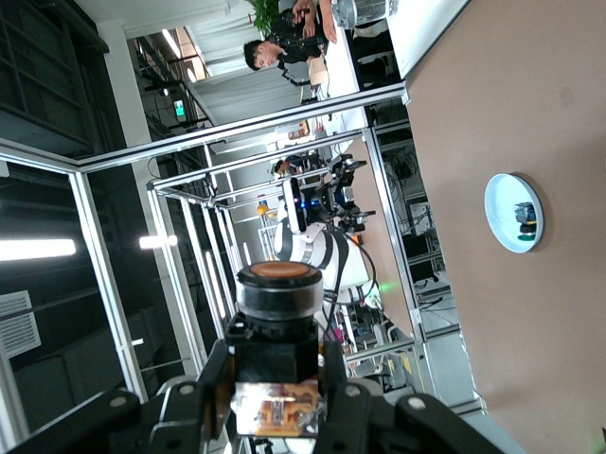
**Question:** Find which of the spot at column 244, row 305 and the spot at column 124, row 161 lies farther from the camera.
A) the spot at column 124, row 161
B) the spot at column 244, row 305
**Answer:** A

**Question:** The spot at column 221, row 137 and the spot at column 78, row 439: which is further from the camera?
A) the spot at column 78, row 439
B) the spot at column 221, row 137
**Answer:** B

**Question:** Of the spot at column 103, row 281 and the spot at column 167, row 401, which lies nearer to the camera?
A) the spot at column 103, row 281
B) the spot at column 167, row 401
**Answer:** B

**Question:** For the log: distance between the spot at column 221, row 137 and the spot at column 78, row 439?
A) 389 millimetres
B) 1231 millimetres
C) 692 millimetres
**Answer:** B

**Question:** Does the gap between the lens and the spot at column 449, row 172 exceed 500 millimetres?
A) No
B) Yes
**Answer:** B

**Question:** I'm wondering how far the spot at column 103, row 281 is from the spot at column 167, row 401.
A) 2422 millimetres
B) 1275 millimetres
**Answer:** B

